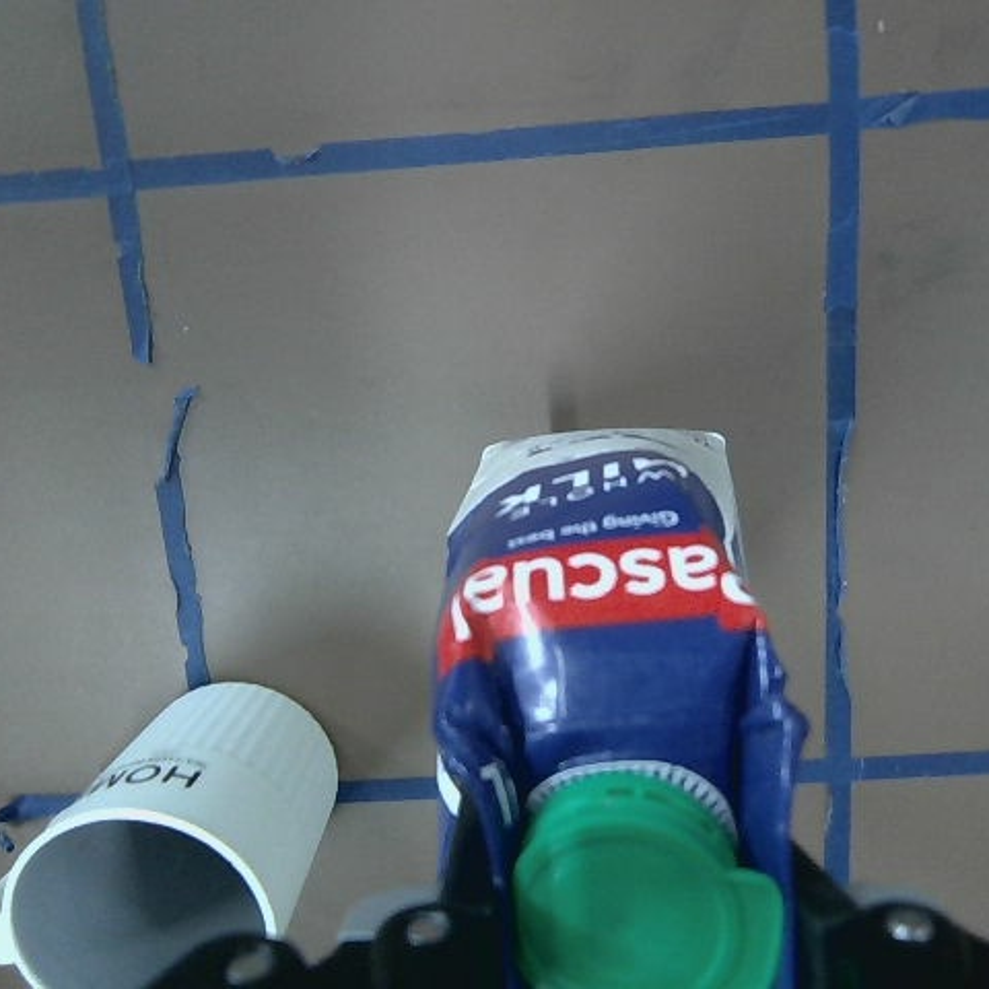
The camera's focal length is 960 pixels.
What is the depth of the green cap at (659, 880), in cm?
13.1
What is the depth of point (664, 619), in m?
0.144
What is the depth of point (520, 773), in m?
0.144
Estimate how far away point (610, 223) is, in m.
0.320
